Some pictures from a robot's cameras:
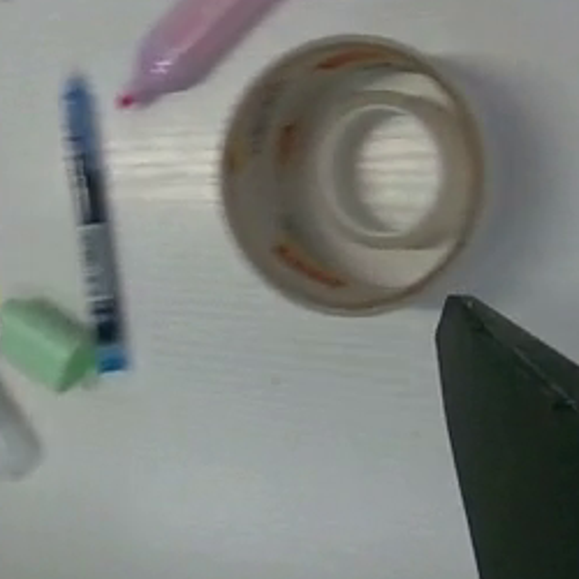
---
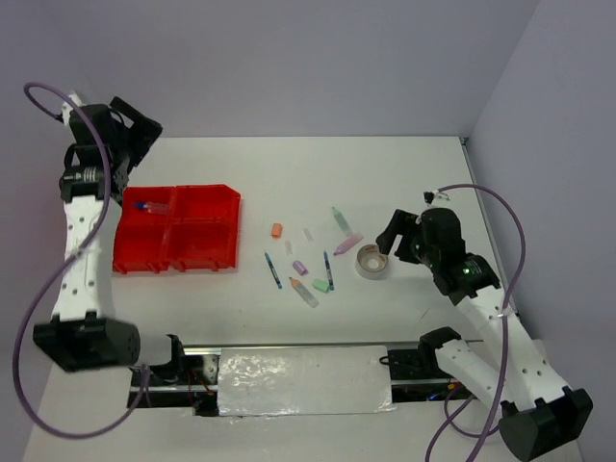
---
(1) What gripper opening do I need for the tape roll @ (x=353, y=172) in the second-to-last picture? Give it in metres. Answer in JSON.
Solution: {"result_m": 0.082}
